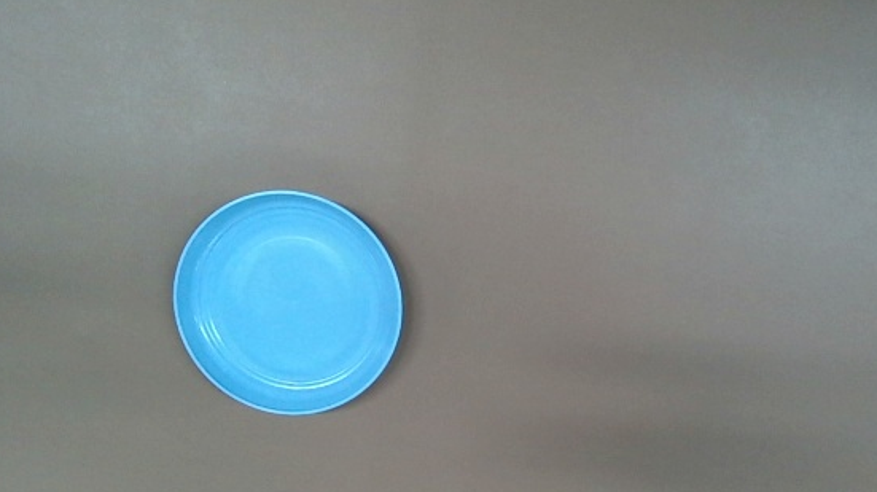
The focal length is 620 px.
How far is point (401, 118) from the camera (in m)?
0.53
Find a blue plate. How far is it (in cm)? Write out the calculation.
Pixel: (285, 282)
Edge pixels: (174, 302), (401, 302)
Size in the image = 401 - 174 = 227 px
Physical size ≈ 19.8 cm
Distance = focal length * physical size / size in the image = 620 * 19.8 / 227 = 54.1 cm
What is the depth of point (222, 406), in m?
0.58
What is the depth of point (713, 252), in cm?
55.4
